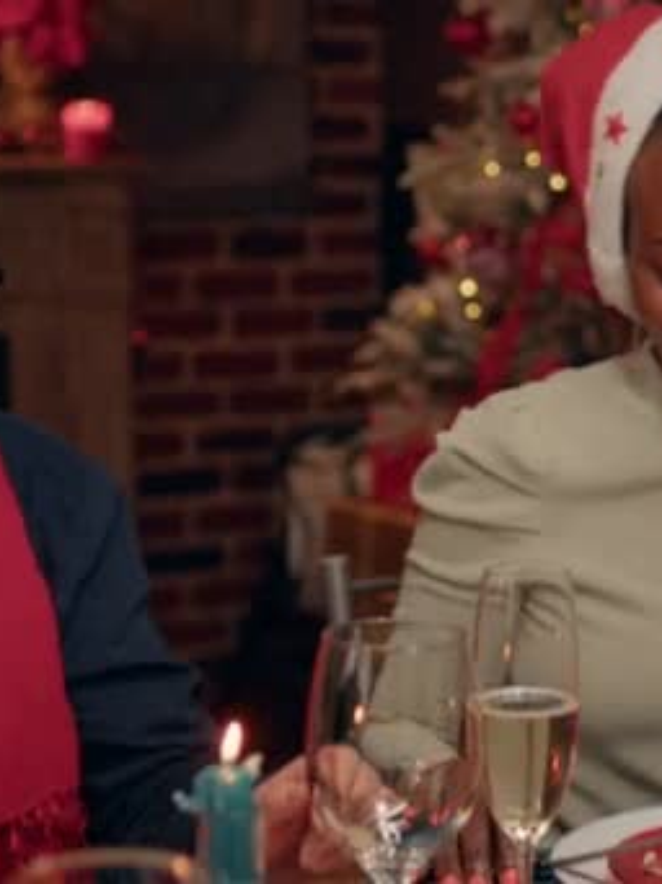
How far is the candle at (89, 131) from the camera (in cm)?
492.5
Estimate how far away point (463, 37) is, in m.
4.321
